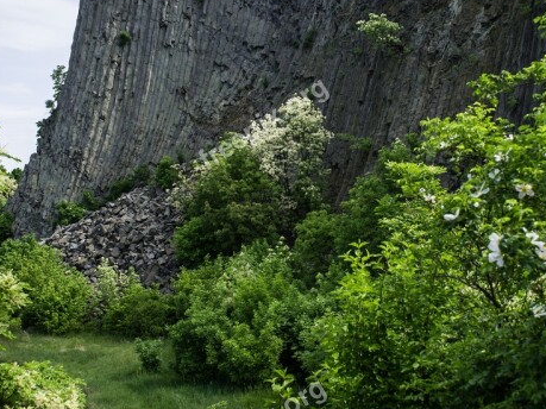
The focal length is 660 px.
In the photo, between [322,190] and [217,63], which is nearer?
[322,190]

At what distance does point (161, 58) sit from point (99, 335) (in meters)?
26.5

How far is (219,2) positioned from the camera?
5319 centimetres

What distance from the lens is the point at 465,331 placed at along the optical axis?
761cm

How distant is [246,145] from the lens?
38923 millimetres

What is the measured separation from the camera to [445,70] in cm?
3222

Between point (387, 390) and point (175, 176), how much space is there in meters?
41.1

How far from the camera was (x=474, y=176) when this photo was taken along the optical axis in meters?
7.56

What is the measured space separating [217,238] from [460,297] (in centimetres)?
2732

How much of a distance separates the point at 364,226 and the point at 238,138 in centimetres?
1881

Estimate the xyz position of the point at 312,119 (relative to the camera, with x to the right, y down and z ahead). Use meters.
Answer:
(2.30, -4.99, 38.28)

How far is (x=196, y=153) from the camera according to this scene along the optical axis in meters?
50.5

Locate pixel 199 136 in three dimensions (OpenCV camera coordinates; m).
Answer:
(-5.72, -5.33, 51.15)

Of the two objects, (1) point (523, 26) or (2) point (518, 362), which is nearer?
(2) point (518, 362)

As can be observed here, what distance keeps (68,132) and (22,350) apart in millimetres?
28540

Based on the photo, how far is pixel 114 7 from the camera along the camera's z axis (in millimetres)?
53467

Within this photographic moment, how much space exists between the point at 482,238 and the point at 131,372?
19.3 m

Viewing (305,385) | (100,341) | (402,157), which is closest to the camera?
(305,385)

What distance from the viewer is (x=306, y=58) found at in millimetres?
47576

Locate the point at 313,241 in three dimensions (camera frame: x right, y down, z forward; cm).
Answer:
(170, 155, 2767)

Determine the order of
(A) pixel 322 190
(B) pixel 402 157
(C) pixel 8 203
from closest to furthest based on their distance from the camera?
(B) pixel 402 157 < (A) pixel 322 190 < (C) pixel 8 203

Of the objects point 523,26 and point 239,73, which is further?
point 239,73

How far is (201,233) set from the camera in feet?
122
